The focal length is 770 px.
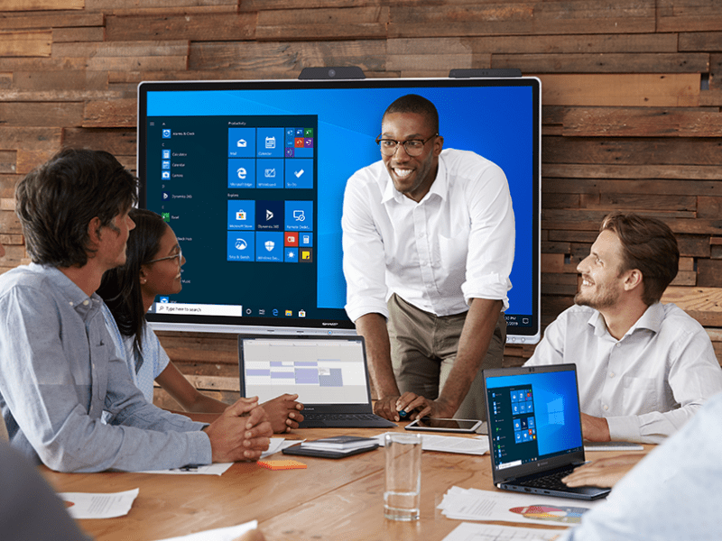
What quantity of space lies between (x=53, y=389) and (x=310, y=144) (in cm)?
217

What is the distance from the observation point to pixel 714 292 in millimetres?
3311

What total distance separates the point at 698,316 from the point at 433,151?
1.36m

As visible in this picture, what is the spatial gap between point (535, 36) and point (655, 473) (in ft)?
10.2

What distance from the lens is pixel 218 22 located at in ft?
12.4

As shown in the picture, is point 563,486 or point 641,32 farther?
point 641,32

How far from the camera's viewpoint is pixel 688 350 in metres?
2.21

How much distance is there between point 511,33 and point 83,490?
2764 millimetres

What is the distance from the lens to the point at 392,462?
1.33 m

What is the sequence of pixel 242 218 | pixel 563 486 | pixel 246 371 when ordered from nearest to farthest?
pixel 563 486, pixel 246 371, pixel 242 218

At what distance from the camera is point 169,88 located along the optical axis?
3695mm

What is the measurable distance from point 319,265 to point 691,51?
187 cm

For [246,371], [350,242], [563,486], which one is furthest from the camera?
[350,242]

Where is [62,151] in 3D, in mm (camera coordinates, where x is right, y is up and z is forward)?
(-748, 300, 1933)

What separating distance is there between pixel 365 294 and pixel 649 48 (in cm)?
169

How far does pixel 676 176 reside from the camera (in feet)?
10.9

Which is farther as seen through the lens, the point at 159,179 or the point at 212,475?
the point at 159,179

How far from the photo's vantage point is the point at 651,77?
3358mm

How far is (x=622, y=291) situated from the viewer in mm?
2396

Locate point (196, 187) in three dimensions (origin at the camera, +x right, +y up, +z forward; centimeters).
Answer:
(-79, 39, 368)

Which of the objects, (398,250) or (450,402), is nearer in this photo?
(450,402)

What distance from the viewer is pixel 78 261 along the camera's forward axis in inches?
73.4

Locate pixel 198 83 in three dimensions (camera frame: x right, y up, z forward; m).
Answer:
(-0.77, 0.89, 3.67)
